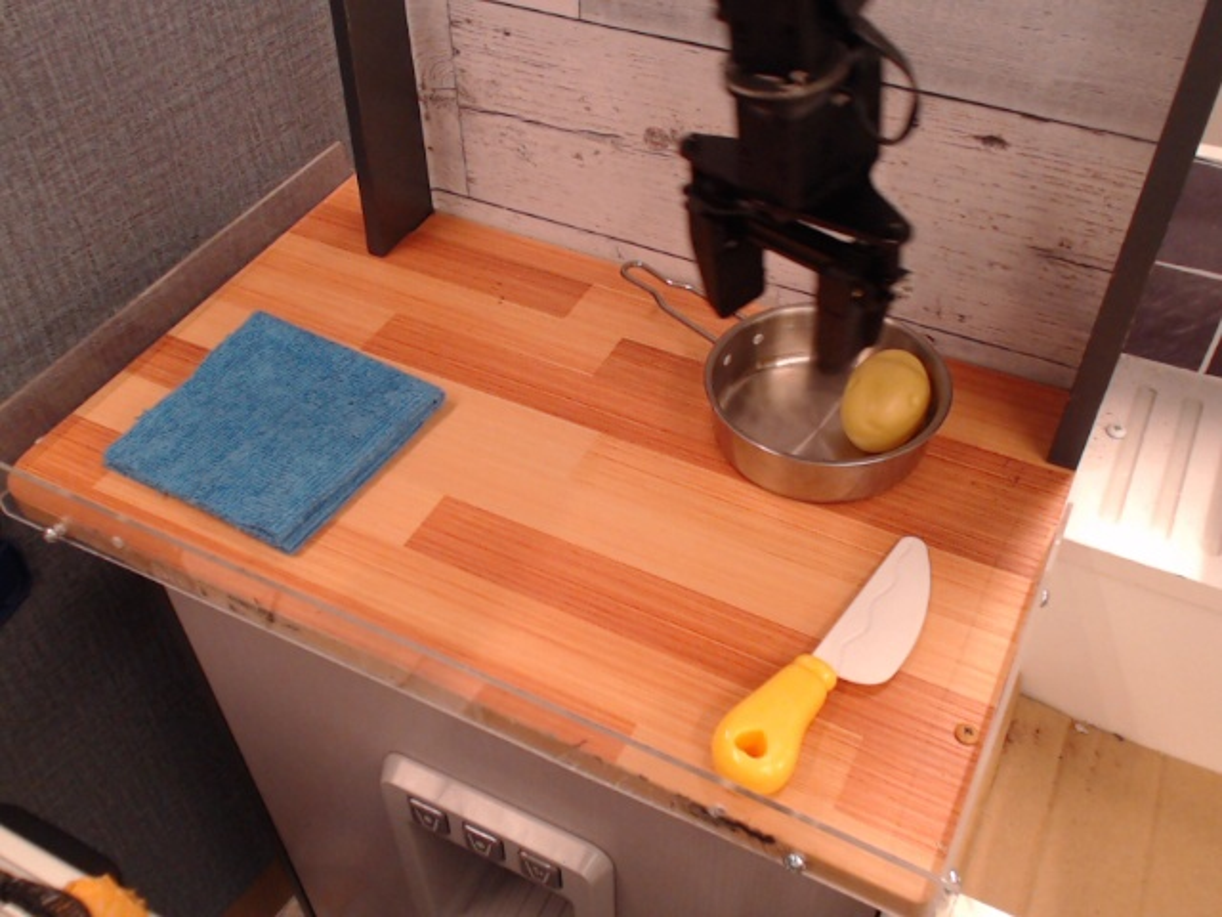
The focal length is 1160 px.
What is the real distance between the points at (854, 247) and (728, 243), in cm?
6.5
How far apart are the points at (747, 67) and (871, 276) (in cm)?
8.0
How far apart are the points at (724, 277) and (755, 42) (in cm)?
10.8
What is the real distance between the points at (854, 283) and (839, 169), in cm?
4.2
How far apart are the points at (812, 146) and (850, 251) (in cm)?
3.7
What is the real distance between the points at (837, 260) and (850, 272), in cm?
0.8
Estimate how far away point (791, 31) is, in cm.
35.6
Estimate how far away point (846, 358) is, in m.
0.431
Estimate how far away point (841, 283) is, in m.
0.392
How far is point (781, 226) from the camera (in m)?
0.420
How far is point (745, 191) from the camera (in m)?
0.409
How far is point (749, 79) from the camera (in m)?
0.371
